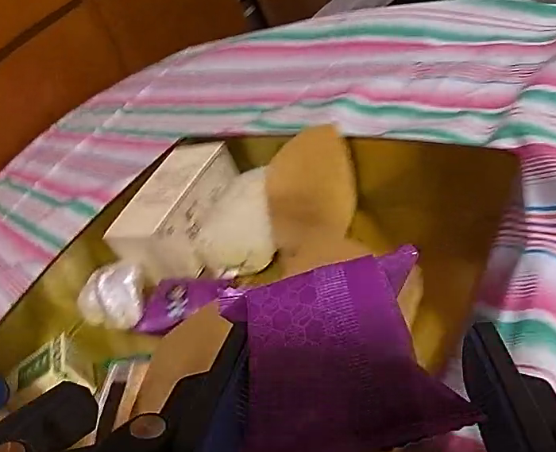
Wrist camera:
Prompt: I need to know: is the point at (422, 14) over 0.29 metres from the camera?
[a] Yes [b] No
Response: [a]

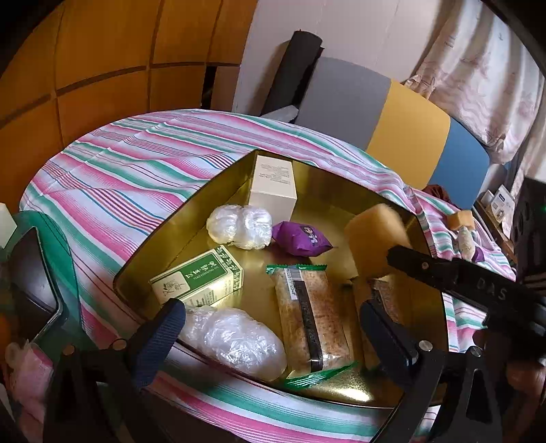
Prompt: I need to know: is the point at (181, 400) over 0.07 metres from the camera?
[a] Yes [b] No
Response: [a]

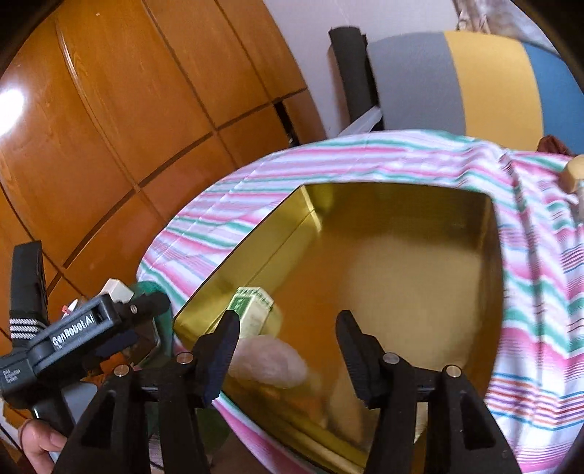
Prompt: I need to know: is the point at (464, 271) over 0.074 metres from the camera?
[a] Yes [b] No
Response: [a]

